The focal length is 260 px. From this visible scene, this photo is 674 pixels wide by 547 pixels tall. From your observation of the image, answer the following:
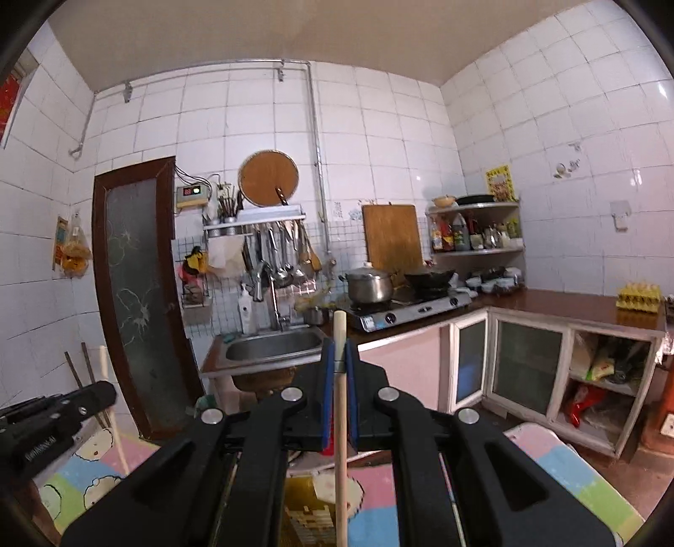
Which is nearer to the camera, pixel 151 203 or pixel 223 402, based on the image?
pixel 223 402

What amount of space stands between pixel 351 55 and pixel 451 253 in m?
1.749

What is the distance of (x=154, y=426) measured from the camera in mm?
1269

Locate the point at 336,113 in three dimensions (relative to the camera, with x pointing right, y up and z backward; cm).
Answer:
(-1.0, 117.9, -161.5)

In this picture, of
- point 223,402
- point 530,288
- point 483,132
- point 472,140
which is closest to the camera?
point 223,402

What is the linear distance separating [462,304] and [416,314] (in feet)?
1.087

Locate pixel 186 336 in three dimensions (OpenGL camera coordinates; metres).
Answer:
(-0.917, -0.367, -1.353)

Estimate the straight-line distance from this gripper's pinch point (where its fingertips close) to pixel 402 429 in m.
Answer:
0.073

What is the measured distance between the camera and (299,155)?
1.544m

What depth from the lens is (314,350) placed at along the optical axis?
104.5cm

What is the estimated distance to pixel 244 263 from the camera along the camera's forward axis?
1.385 metres

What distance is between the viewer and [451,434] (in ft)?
0.189

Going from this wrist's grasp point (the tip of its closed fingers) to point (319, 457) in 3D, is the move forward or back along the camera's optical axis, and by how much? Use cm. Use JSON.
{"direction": "forward", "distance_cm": 91.6}

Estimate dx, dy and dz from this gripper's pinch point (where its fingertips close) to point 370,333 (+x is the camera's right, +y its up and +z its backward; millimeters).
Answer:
(148, -229, -1043)

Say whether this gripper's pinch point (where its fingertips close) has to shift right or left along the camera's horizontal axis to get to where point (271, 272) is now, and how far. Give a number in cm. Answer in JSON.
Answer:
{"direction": "left", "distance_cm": 36.8}

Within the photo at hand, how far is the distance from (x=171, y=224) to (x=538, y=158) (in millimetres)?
2458

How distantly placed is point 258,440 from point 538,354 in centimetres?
150.4

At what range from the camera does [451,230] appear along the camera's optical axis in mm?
1809

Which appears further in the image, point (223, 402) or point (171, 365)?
point (171, 365)

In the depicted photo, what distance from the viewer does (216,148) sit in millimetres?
1361

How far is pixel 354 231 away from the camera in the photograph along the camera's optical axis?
5.489 ft

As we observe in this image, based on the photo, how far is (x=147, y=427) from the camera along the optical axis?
1243mm

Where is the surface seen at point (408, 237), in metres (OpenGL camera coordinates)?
(0.503, 0.273, -1.794)

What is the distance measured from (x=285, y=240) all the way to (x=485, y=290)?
1.420m

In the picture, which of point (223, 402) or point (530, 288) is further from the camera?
point (530, 288)

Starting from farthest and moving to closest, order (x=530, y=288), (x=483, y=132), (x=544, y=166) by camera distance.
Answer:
(x=483, y=132)
(x=530, y=288)
(x=544, y=166)

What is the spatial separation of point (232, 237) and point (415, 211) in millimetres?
1302
